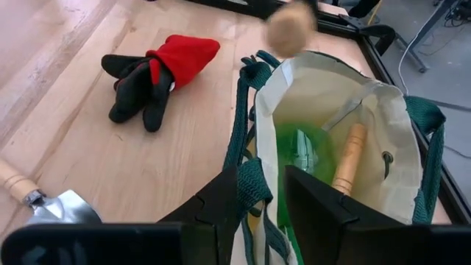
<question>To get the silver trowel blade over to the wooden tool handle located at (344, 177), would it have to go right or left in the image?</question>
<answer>right</answer>
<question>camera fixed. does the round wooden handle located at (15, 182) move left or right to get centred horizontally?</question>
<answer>right</answer>
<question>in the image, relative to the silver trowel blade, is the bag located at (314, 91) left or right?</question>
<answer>right</answer>
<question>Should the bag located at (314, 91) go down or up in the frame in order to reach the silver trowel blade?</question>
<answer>down</answer>
